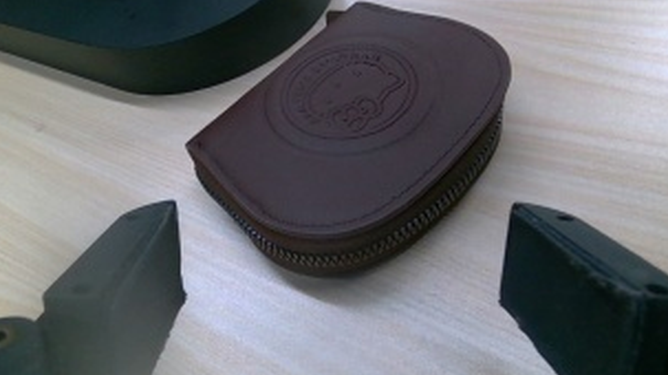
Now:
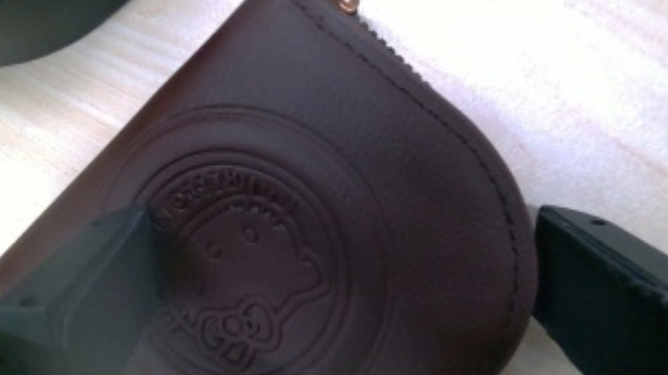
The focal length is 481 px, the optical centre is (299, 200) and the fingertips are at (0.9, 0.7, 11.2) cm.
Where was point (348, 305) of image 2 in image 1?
[418, 86]
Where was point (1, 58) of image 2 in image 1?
[198, 81]
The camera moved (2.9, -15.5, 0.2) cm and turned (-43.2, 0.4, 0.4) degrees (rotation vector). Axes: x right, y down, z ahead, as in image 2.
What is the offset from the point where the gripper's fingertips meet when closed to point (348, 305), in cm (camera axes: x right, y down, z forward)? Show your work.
In image 1: (418, 86)
Lens distortion: small
With the camera's turn undone = (418, 86) rotated by (43.2, -0.4, -0.4) degrees = (500, -528)
Shift in y = -528 − 305 = -833 px
Pixels from centre = -528 − 200 = -728 px
Depth = (focal length × move down − pixels from centre × move ahead) / shift = (481 × (-15.5) − (-728) × 0.2) / (-833) = (-7455.5 − (-145.6)) / (-833) = -7309.9 / (-833) = 8.8 cm
Right of the camera = (x − centre x) × depth / focal length = (348 − 299) × 8.8 / 481 = 0.9 cm
Down from the camera = (y − centre y) × depth / focal length = (305 − 200) × 8.8 / 481 = 1.9 cm
Offset = (right, down, depth) − fingertips = (0.9, 1.9, 8.8) − (0.9, 0.7, 11.2) = (0.0, 1.2, -2.4) cm
Between the fingers? maybe
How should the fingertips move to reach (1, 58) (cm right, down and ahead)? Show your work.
In image 1: (198, 81)
Lens distortion: small
With the camera's turn undone = (198, 81) rotated by (43.2, -0.4, -0.4) degrees = (110, -543)
Shift in y = -543 − 58 = -601 px
Pixels from centre = -543 − 200 = -743 px
Depth = (focal length × move down − pixels from centre × move ahead) / shift = (481 × (-15.5) − (-743) × 0.2) / (-601) = (-7455.5 − (-148.6)) / (-601) = -7306.9 / (-601) = 12.2 cm
Right of the camera = (x − centre x) × depth / focal length = (1 − 299) × 12.2 / 481 = -7.6 cm
Down from the camera = (y − centre y) × depth / focal length = (58 − 200) × 12.2 / 481 = -3.6 cm
Offset = (right, down, depth) − fingertips = (-7.6, -3.6, 12.2) − (0.9, 0.7, 11.2) = (-8.5, -4.3, 1.0) cm
Between the fingers? no
